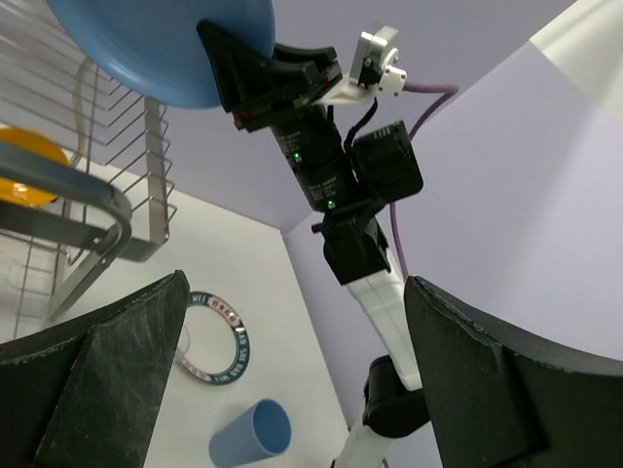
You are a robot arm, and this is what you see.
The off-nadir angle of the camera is 66°.
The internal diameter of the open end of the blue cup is 78 mm.
